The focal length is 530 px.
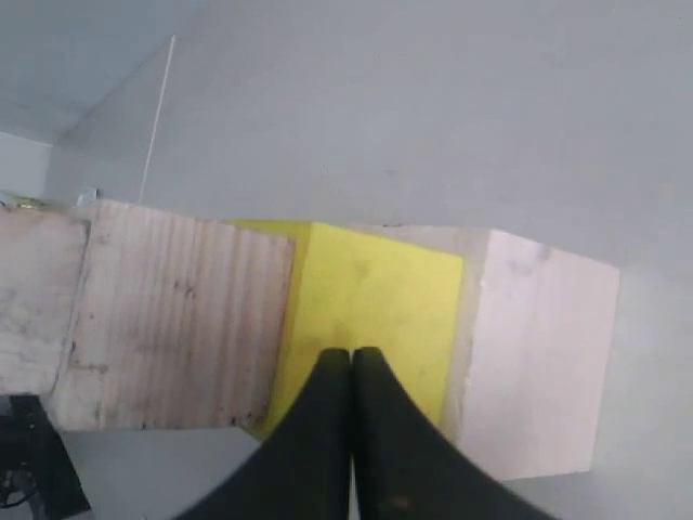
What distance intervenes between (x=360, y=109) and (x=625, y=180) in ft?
0.679

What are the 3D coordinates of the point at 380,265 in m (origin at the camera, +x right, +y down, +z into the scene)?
(0.010, 0.008, 0.151)

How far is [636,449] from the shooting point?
7.75 inches

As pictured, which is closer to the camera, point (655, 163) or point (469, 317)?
point (469, 317)

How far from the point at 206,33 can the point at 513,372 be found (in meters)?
0.661

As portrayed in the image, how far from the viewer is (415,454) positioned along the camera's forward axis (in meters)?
0.075

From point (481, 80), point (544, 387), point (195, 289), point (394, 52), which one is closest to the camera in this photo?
point (195, 289)

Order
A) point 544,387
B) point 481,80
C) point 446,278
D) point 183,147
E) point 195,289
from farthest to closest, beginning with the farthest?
point 183,147 > point 481,80 > point 544,387 > point 446,278 > point 195,289

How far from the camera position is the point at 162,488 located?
53.7 centimetres

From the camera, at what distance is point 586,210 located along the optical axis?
0.231 m

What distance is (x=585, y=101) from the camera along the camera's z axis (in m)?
0.242

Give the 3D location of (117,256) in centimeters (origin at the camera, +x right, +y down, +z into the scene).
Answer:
(-5.0, 0.4, 11.7)

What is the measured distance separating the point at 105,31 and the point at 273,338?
90.2 centimetres

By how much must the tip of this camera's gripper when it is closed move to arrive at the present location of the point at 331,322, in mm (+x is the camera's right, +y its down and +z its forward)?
(-5, -11, 23)

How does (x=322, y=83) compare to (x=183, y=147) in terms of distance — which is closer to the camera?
(x=322, y=83)

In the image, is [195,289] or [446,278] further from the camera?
[446,278]

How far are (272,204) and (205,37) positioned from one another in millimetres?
356

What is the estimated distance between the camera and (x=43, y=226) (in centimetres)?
11.4

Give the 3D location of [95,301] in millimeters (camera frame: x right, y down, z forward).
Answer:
(-53, 14, 115)

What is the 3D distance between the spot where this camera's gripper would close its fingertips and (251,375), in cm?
3.0

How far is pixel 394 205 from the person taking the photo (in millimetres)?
334

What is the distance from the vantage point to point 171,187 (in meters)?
0.705

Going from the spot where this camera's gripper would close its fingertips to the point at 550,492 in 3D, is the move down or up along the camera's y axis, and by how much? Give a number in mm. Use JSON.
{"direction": "down", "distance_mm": 70}

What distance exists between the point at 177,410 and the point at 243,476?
0.061 meters

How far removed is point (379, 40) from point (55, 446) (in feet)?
3.394

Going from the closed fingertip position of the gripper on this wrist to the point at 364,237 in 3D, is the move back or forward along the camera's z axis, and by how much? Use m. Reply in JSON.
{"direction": "forward", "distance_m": 0.028}

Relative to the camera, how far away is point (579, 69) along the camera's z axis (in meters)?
0.248
